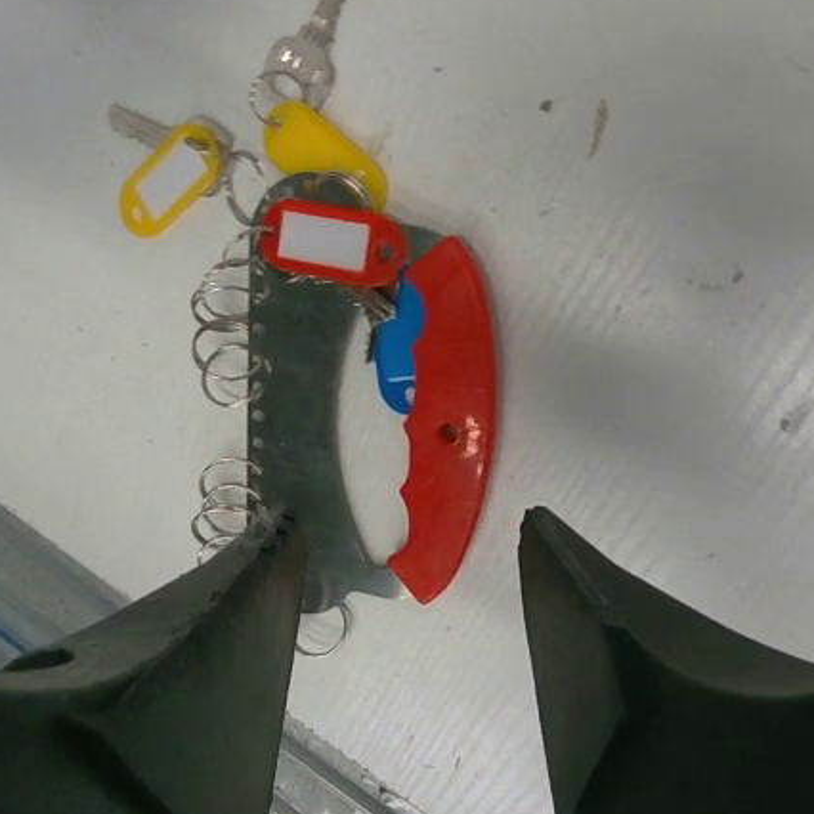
(1) So that the arms' paths don't cross, which object should the left-hand arm in the image handle, the yellow tag @ (x=180, y=171) or the yellow-tagged key @ (x=304, y=142)?
Solution: the yellow tag
(2) If this shot were displayed unmirrored, unlike a selfie preview, is the yellow tag @ (x=180, y=171) on the left or right of the yellow-tagged key @ (x=304, y=142)?
Solution: left
